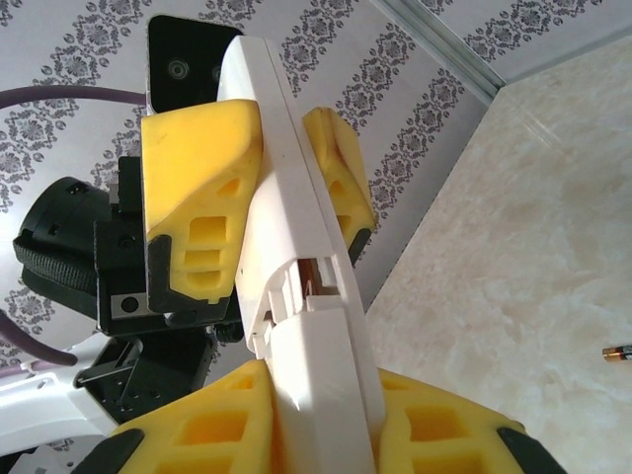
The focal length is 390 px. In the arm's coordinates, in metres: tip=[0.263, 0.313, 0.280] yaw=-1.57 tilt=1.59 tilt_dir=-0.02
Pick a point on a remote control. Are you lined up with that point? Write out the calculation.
Remote control: pixel (296, 248)
Going straight down, the gripper lands at: (318, 387)
Gap right in the image ≈ 0.026 m (as if seen from straight overhead; perspective puts the point's pixel left of the landing spot)
Gap up in the image ≈ 0.002 m
Image right, in the arm's axes = (cos(yaw), sin(yaw)) = (cos(-1.57), sin(-1.57)) = (0.001, -1.000)
Image up, in the arm's axes = (-sin(yaw), cos(yaw)) = (1.000, 0.001)
Move = gap right × image right + gap up × image up = 0.026 × (0.001, -1.000) + 0.002 × (1.000, 0.001) = (0.002, -0.026) m
Goal = tip + move = (0.263, 0.313) + (0.002, -0.026) = (0.265, 0.287) m
Length of the move = √(0.002² + (-0.026)²) = 0.026 m
Lined up (within 0.02 m)? 0.026 ≥ 0.02, so no
